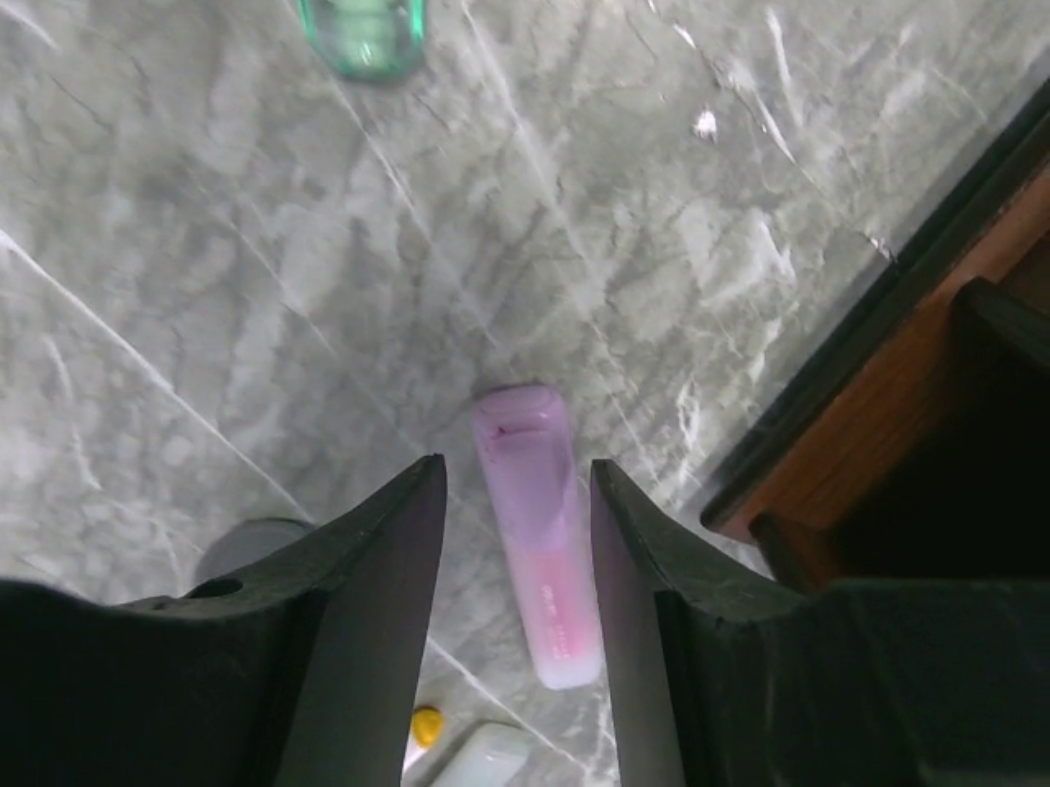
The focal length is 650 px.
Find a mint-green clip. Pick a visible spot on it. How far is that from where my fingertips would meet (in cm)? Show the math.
Where the fingertips would meet: pixel (514, 470), depth ≈ 14.9 cm
Mint-green clip: pixel (365, 30), depth ≈ 11.4 cm
Ahead = object depth - fingertip depth = 11.4 - 14.9 = -3.5 cm
Right of the fingertips ≈ -2.5 cm
Down from the fingertips ≈ -8.2 cm
Total distance = √(ahead² + right² + down²) = √((-3.5)² + (-2.5)² + (-8.2)²) = 9.3 cm
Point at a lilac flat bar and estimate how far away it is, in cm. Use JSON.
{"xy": [542, 550], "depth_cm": 17.8}
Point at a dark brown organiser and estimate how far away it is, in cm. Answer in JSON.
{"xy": [919, 377], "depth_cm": 15.6}
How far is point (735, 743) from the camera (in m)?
0.050
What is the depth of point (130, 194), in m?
0.133
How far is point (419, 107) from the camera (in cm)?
12.9
